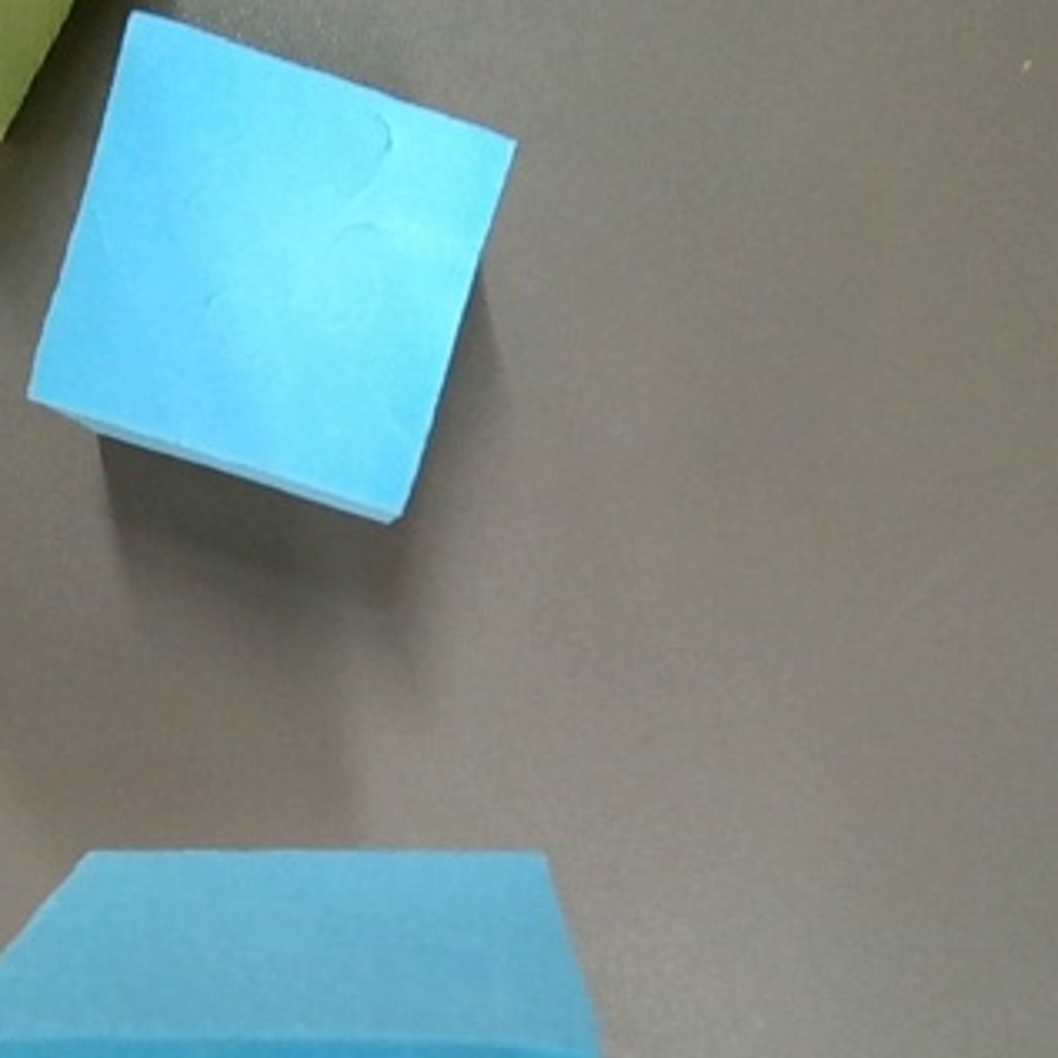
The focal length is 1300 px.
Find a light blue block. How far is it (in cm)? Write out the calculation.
Location: (282, 218)
Opposite edges: (205, 461), (328, 77)
Span in pixels = sqrt((328 - 205)^2 + (461 - 77)^2) = 403 px
True span: about 6.0 cm
Distance from the camera = focal length * true span / span in pixels = 1300 * 6.0 / 403 = 19.4 cm
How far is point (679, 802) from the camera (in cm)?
26.8
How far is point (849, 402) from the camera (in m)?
0.26
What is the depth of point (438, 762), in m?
0.27
